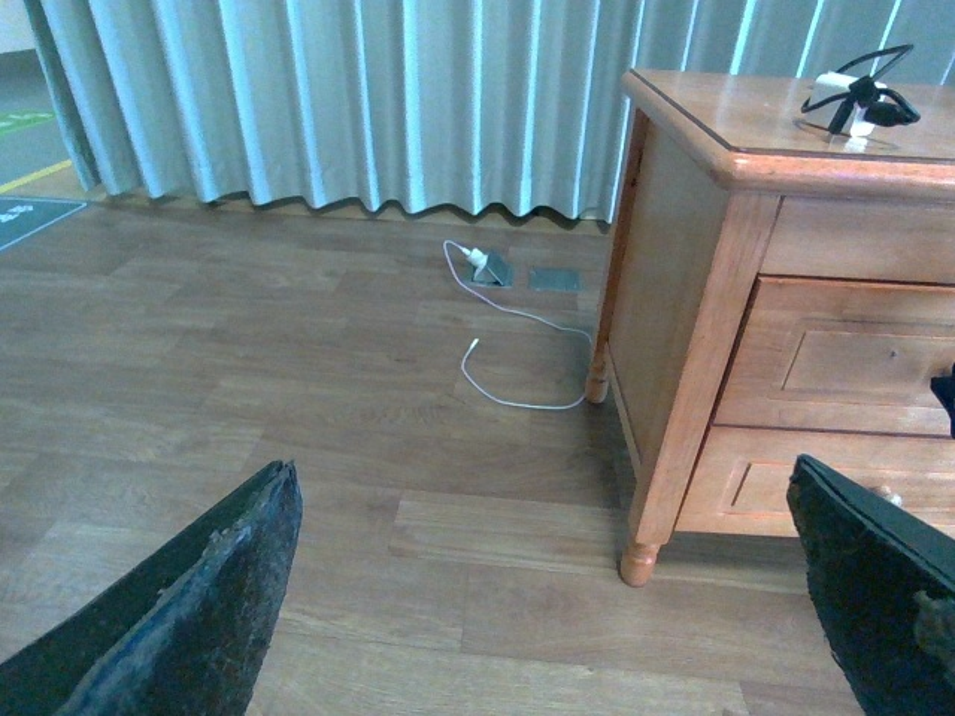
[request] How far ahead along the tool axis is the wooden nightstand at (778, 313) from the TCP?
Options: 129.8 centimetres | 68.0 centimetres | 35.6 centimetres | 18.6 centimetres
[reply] 35.6 centimetres
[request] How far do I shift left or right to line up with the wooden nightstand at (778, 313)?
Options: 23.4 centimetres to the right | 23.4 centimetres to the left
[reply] 23.4 centimetres to the right
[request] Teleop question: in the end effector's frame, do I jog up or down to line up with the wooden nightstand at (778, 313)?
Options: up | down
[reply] down
